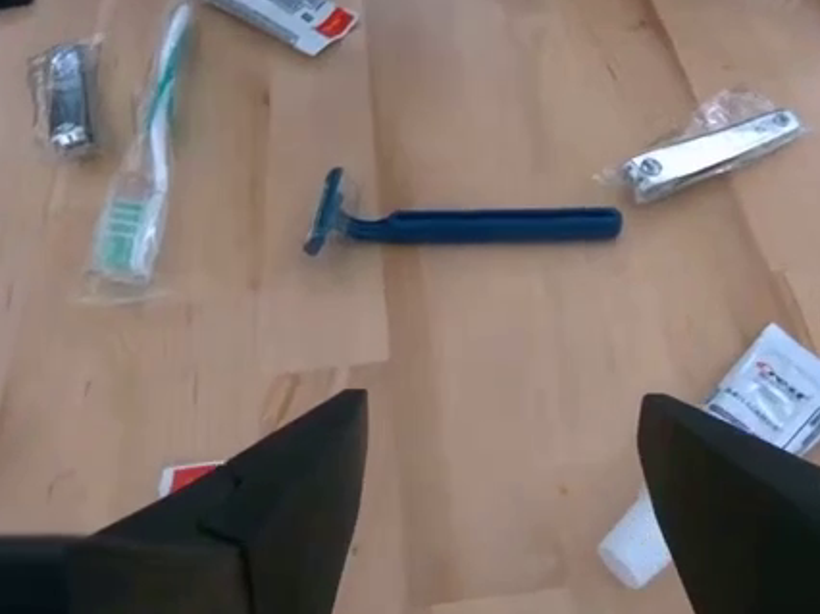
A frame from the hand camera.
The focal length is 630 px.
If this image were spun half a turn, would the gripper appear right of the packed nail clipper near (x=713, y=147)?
Yes

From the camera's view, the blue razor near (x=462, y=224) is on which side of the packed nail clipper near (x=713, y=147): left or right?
Left

